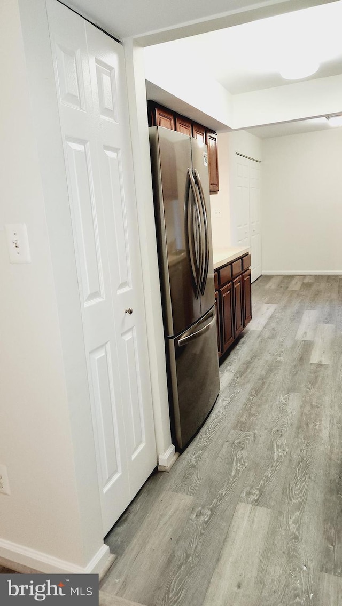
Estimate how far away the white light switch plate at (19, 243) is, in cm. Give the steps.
Edge pixels: (15, 223), (21, 263)
True span ~ 13.5 cm
Span in the image = sqrt((21 - 15)**2 + (263 - 223)**2) = 40 px
Focal length ~ 410 px
Depth = focal length * true span / span in the image = 410 * 13.5 / 40 = 138.4 cm
